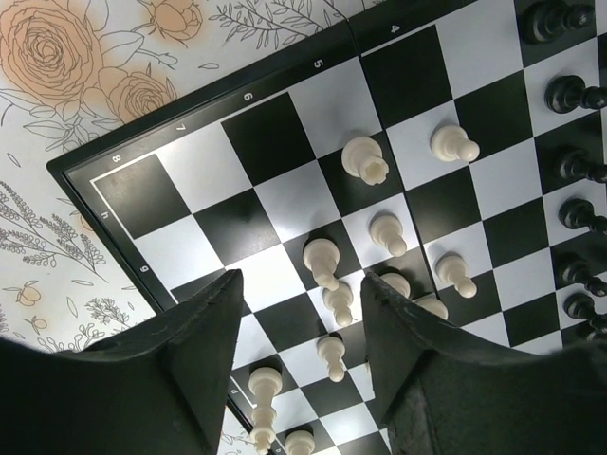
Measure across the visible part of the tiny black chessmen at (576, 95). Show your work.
True size ≈ 1.3 cm
Edge pixels: (576, 76), (576, 107)
Size in the image = 107 − 76 = 31 px
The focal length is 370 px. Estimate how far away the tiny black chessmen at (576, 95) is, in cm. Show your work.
Distance from the camera = focal length × true size / size in the image = 370 × 1.3 / 31 = 15.5 cm
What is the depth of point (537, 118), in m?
0.165
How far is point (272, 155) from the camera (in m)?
0.163
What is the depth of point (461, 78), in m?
0.156
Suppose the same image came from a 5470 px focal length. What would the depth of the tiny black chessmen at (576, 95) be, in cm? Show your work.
Distance from the camera = focal length × true size / size in the image = 5470 × 1.3 / 31 = 229.4 cm
